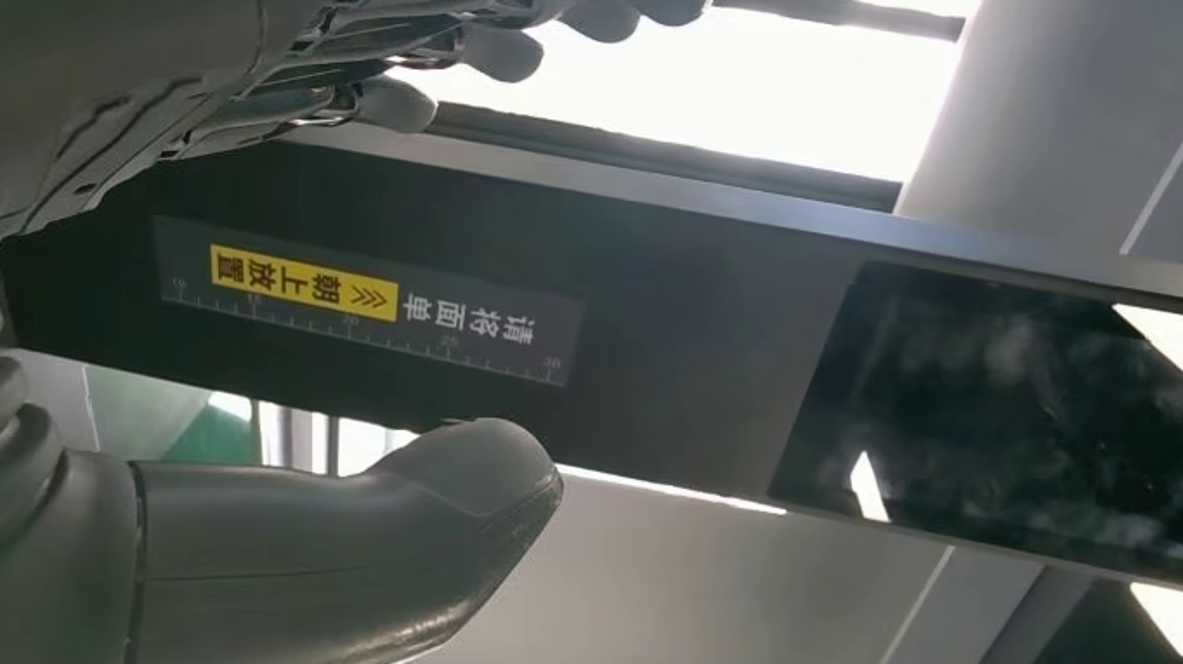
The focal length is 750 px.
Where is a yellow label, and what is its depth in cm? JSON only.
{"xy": [264, 274], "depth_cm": 32.7}
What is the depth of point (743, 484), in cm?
32.9
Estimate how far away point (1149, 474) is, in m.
0.294
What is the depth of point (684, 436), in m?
0.325
